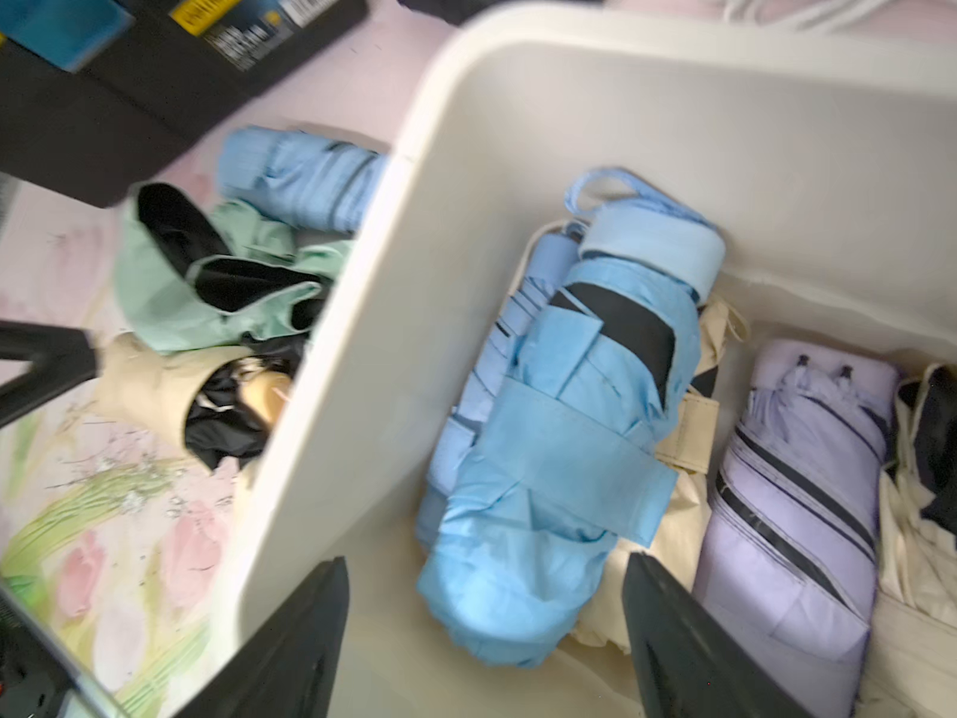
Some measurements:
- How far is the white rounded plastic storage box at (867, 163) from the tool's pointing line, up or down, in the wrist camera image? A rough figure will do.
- 82 mm up
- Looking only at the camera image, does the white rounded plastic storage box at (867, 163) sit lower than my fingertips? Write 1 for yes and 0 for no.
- 0
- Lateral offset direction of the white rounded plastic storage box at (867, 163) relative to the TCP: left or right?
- Right
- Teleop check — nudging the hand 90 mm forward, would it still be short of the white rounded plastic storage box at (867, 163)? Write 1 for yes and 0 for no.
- 0
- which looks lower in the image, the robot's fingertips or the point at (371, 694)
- The point at (371, 694)
